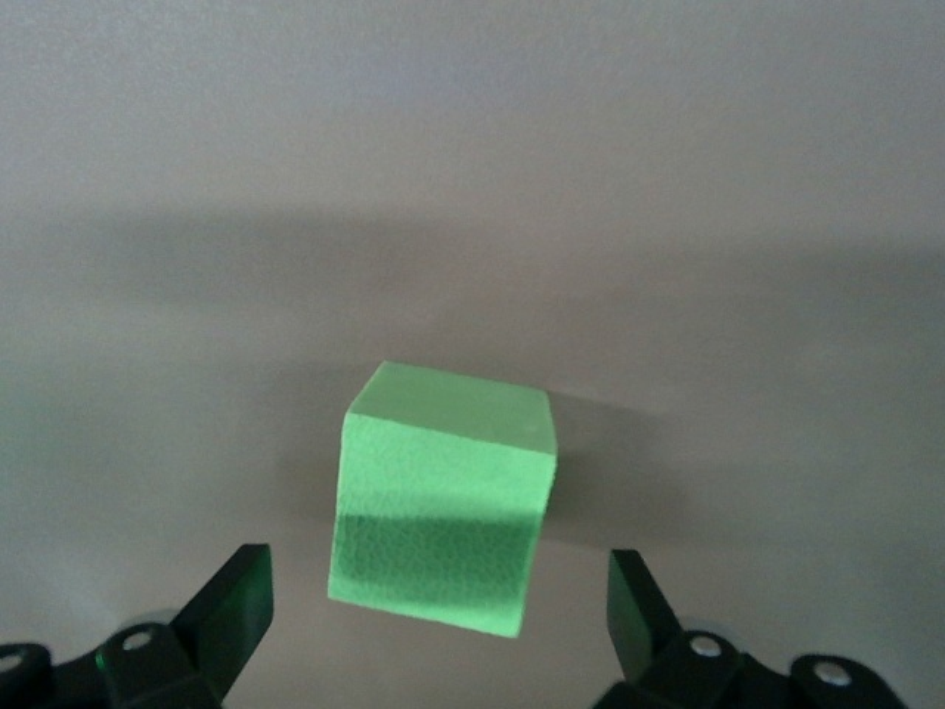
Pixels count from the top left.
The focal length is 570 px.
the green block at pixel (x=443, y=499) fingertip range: 2.7 cm.
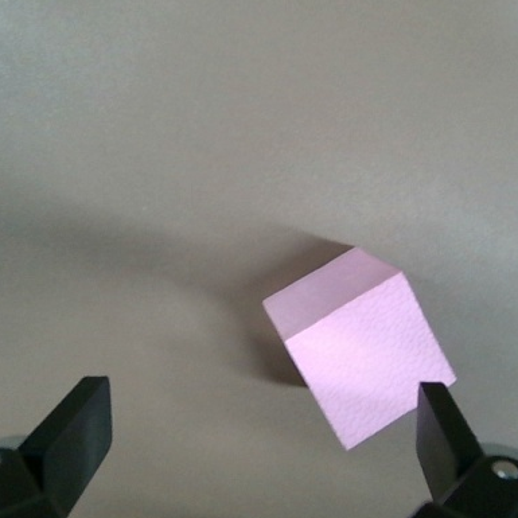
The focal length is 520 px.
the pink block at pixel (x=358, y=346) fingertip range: 7.2 cm.
